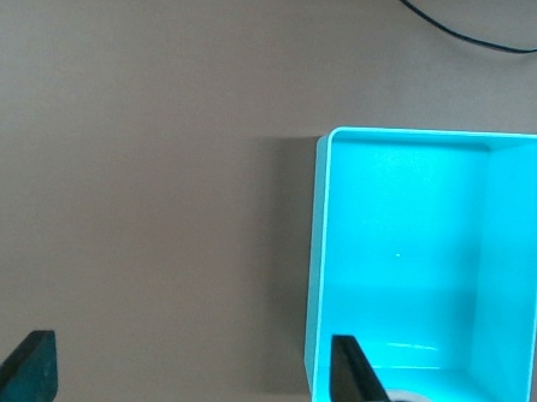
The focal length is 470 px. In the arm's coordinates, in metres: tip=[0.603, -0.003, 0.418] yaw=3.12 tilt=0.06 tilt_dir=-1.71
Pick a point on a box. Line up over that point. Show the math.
Box: pixel (320, 281)
Going straight down, the gripper lands at: (213, 201)
Error right in the image ≈ 0.115 m
Error up in the image ≈ -0.078 m
Image right, in the arm's axes = (cos(yaw), sin(yaw)) = (cos(3.12), sin(3.12)) = (-1.000, 0.022)
Image up, in the arm's axes = (-sin(yaw), cos(yaw)) = (-0.022, -1.000)
Move = error right × image right + error up × image up = 0.115 × (-1.000, 0.022) + (-0.078) × (-0.022, -1.000) = (-0.113, 0.081) m
Goal = tip + move = (0.603, -0.003) + (-0.113, 0.081) = (0.490, 0.078) m
Distance to move = √((-0.113)² + 0.081²) = 0.139 m
Lined up to begin with (within 0.02 m)? 0.139 ≥ 0.02, so no
